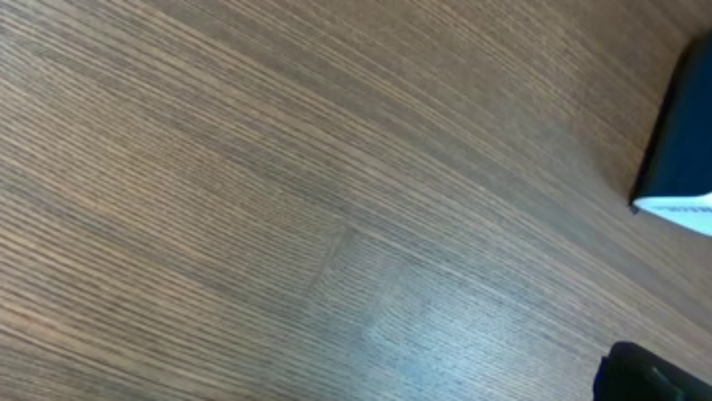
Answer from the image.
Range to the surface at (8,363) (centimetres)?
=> around 23.1cm
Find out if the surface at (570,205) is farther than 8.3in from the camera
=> yep
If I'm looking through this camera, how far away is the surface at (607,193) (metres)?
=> around 0.363m
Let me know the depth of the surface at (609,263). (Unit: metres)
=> around 0.372m
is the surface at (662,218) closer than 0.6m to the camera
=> yep
